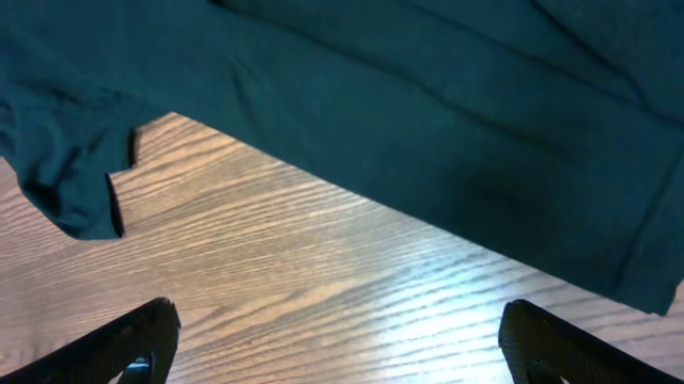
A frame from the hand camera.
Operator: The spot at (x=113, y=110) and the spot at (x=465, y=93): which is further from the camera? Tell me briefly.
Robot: The spot at (x=113, y=110) is the farther one.
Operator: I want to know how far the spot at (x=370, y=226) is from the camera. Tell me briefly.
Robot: Around 22.6 centimetres.
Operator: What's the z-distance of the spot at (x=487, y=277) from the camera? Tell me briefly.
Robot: Approximately 20.9 centimetres.
